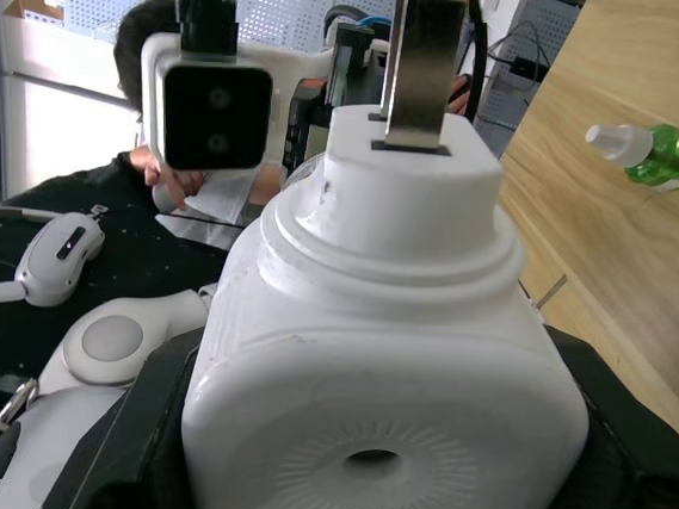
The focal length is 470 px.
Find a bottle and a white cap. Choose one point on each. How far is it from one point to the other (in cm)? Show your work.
Bottle: pixel (658, 155), depth ≈ 34.1 cm
White cap: pixel (625, 143), depth ≈ 34.0 cm
Difference across the image ≈ 2.6 cm
Depth difference = 34.1 - 34.0 = 0.1 cm
Straight-line distance = √(difference across the image² + depth difference²) = √(2.6² + 0.1²) = 2.6 cm
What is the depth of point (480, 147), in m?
0.065
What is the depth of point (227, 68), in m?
0.178
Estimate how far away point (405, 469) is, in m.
0.071
